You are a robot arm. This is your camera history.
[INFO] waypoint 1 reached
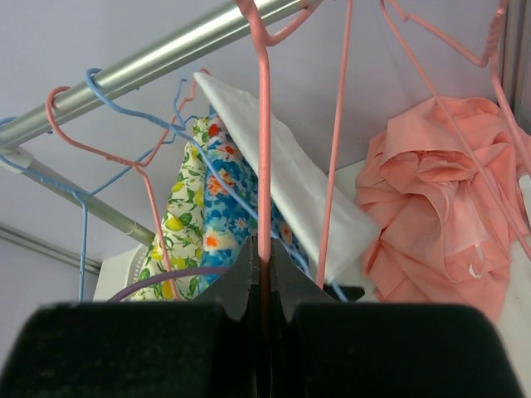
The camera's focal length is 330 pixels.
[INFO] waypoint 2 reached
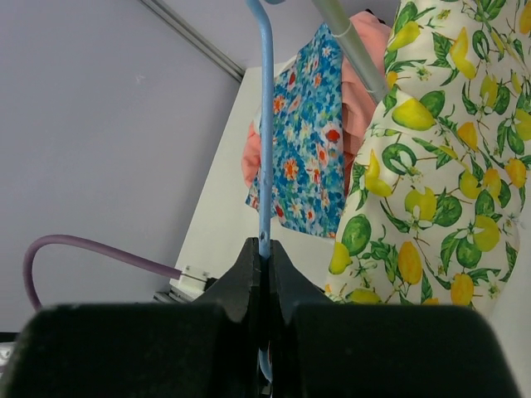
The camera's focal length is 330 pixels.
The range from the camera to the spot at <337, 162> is 52.1cm.
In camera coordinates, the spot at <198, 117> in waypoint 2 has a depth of 98.8cm.
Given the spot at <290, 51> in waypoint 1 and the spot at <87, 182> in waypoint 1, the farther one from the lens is the spot at <87, 182> in waypoint 1.
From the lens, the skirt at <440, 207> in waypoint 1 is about 58.1cm away.
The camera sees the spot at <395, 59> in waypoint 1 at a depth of 54.4cm.
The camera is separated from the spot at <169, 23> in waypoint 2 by 86.5cm.
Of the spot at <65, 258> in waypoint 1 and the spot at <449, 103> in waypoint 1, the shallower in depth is the spot at <449, 103> in waypoint 1.
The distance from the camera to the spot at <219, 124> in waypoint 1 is 46.1cm.
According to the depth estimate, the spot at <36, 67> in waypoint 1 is 51.0cm from the camera.
